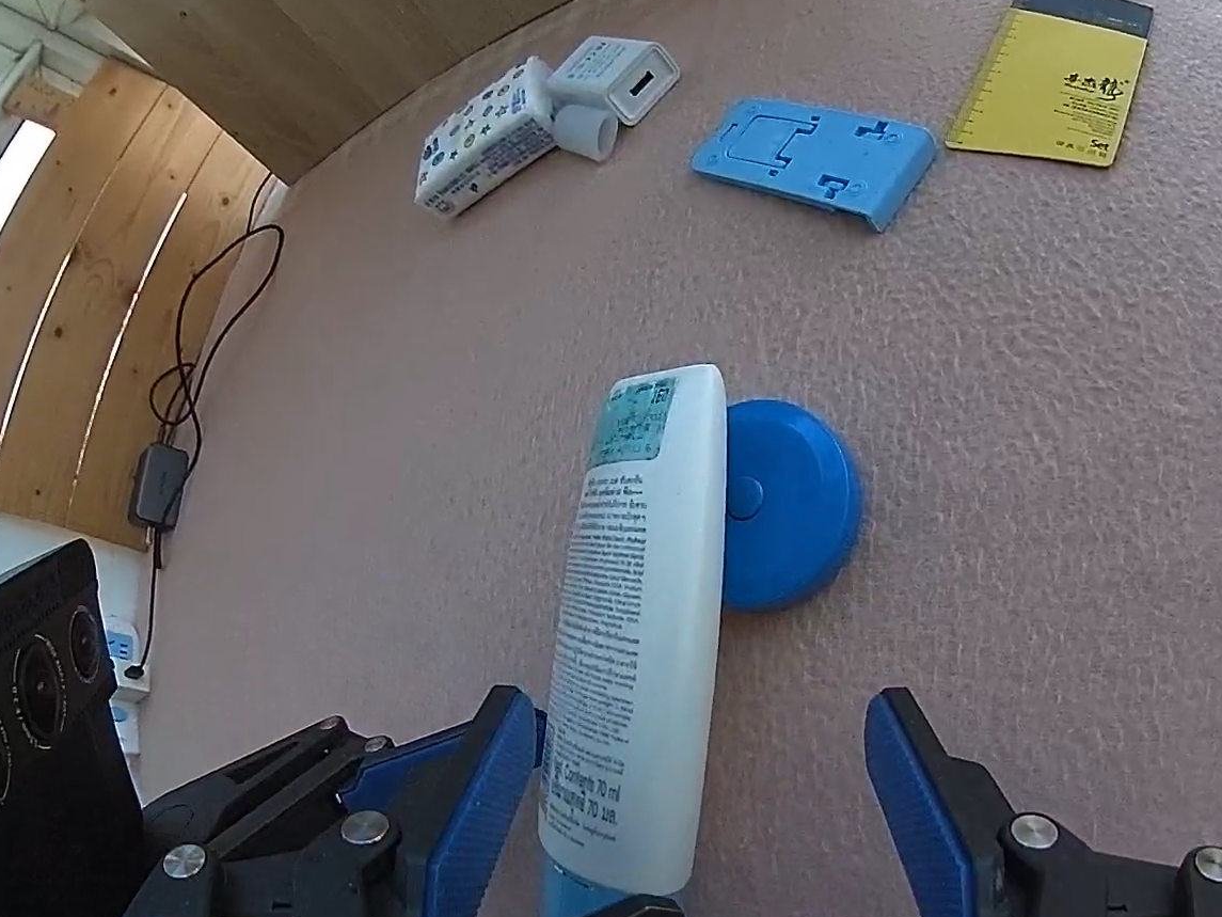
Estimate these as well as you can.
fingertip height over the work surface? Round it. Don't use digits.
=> three centimetres
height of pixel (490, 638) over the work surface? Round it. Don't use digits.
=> zero centimetres
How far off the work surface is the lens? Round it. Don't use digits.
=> fourteen centimetres
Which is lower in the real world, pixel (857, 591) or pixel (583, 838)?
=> pixel (857, 591)
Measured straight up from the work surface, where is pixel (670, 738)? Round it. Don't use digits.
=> three centimetres
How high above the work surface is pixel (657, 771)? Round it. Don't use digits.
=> three centimetres
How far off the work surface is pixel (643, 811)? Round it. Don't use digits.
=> three centimetres
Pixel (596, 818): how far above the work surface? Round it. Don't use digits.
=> three centimetres
